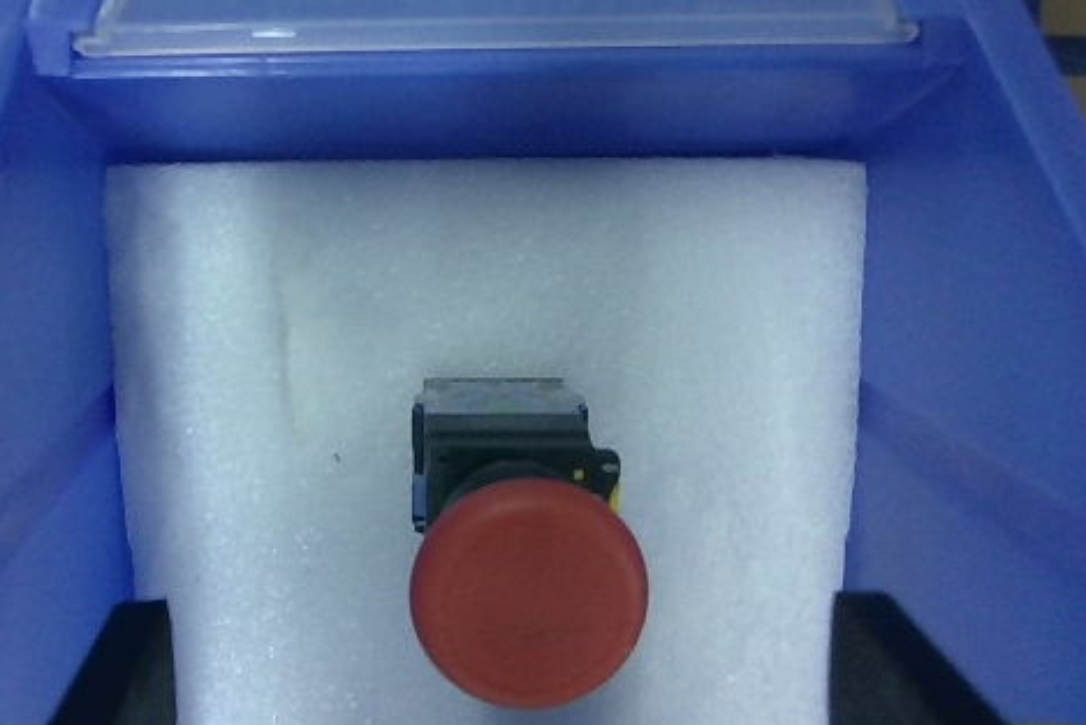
the red button grip opening ... 1.5in.
sensor-to-red button distance ... 6.7in.
